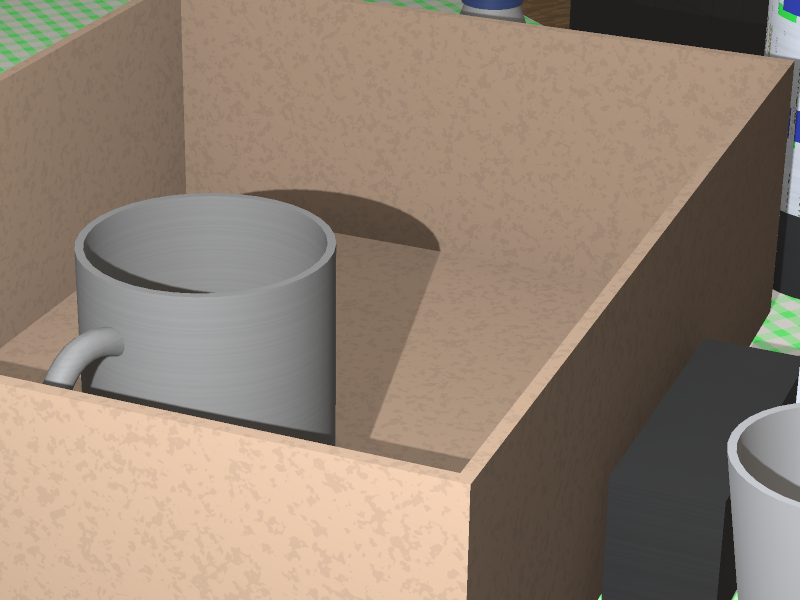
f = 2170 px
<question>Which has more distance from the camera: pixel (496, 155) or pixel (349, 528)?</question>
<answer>Pixel (496, 155) is the more distant one.</answer>
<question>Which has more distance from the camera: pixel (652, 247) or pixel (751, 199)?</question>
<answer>Pixel (751, 199) is the more distant one.</answer>
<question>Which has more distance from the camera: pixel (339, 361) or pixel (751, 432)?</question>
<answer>Pixel (339, 361) is the more distant one.</answer>
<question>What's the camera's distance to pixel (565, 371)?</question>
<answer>Around 67.4 cm.</answer>
